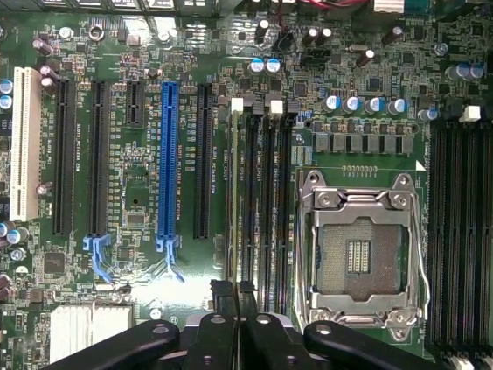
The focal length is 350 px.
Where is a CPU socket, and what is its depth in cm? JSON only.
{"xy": [360, 271], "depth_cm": 20.9}
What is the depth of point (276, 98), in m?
0.209
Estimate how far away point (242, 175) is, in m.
0.208
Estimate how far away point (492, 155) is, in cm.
21.2
